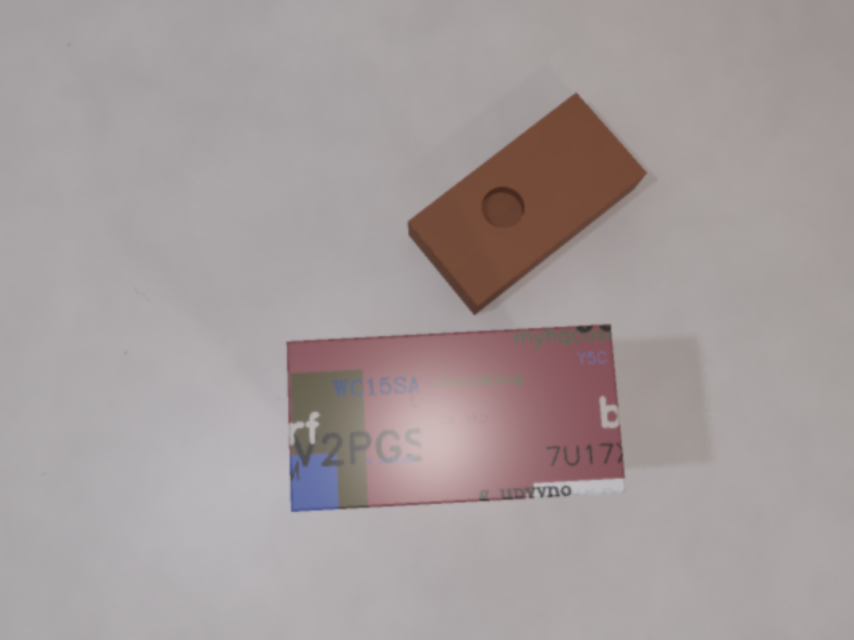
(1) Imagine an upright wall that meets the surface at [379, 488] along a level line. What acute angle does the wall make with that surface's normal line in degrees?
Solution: 0
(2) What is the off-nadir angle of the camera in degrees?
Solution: 9
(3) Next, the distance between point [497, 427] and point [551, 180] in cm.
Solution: 17
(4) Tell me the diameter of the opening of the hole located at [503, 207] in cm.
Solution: 2
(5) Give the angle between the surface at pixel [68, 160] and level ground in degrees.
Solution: 0
